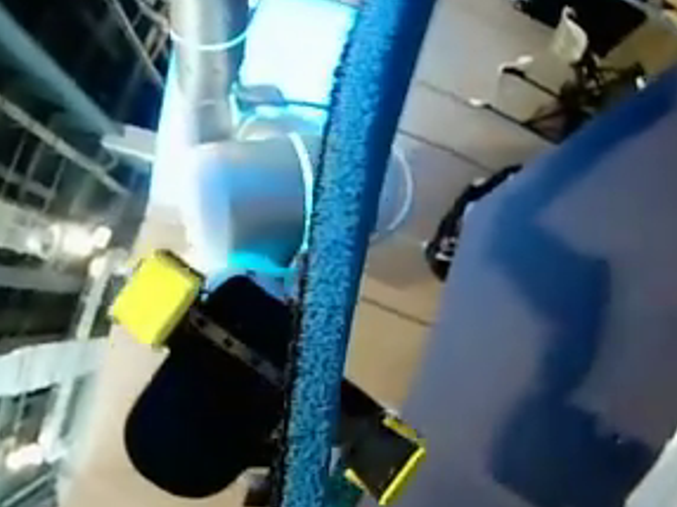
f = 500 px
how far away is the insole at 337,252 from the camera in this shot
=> Looks like 6 cm.
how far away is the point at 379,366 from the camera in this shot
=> Looks like 236 cm.
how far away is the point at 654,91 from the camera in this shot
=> Looks like 47 cm.
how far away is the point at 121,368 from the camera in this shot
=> Looks like 234 cm.
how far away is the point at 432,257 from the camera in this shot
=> Looks like 192 cm.
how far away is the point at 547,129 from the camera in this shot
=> Looks like 218 cm.
